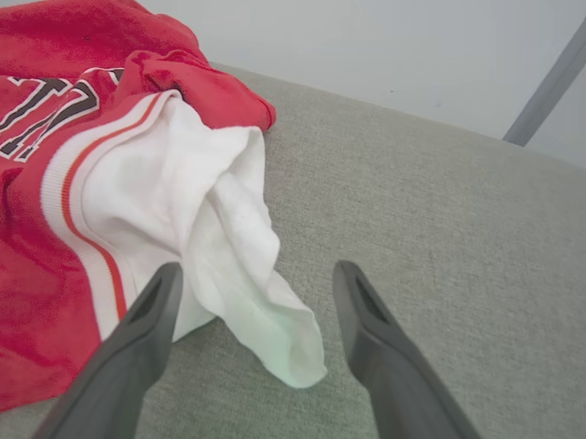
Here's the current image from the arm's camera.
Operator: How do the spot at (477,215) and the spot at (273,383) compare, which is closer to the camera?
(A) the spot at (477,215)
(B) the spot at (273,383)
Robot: B
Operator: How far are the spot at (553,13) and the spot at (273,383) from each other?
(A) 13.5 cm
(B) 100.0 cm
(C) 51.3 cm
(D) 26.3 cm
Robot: C
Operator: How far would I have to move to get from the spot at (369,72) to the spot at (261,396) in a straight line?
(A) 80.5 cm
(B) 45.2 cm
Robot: B
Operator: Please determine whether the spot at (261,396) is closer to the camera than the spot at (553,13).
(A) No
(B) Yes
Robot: B
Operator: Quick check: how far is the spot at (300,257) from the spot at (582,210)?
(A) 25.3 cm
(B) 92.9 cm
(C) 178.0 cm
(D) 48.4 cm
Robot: A
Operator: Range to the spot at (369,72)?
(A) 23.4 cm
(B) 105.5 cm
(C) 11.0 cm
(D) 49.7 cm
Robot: D
